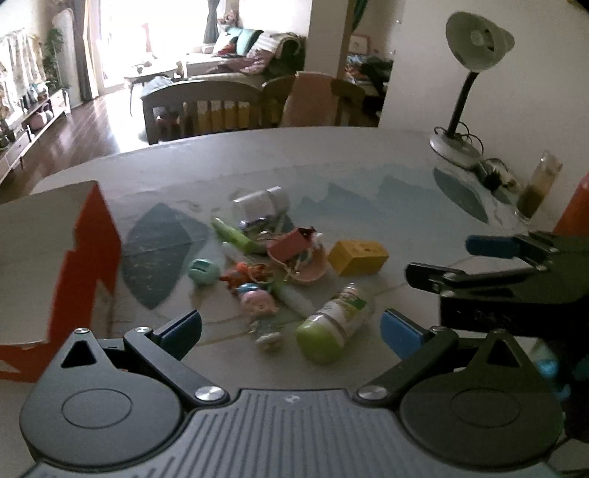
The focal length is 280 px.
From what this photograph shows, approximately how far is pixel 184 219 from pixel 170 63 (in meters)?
3.471

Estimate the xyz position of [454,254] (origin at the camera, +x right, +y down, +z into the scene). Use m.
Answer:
(0.252, 0.023, 0.388)

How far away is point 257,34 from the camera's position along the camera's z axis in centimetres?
221.9

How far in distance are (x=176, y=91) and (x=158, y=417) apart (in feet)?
3.425

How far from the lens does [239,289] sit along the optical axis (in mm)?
284

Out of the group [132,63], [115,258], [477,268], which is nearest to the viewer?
[115,258]

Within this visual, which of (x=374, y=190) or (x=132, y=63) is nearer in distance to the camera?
(x=374, y=190)

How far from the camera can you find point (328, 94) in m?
1.026

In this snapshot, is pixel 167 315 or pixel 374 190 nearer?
pixel 167 315

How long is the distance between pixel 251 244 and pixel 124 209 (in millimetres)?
234

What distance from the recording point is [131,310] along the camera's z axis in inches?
10.68

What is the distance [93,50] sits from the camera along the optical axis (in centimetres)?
273.7

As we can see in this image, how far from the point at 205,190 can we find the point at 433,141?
0.623 metres

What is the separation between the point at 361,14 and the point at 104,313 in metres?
5.493

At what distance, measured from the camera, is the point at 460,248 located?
1.311ft

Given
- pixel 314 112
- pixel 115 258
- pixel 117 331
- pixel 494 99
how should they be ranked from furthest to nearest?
pixel 314 112 > pixel 494 99 > pixel 115 258 > pixel 117 331

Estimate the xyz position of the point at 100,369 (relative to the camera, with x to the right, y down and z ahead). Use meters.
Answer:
(-0.055, 0.037, 0.059)

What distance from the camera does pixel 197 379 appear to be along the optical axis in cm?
6.6

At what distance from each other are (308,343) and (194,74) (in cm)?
265.4

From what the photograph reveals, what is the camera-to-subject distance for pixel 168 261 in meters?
0.326

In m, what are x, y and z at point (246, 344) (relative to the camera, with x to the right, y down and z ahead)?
(-0.048, 0.106, 0.264)

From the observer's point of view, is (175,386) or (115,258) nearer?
(175,386)

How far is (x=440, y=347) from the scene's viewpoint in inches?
3.06
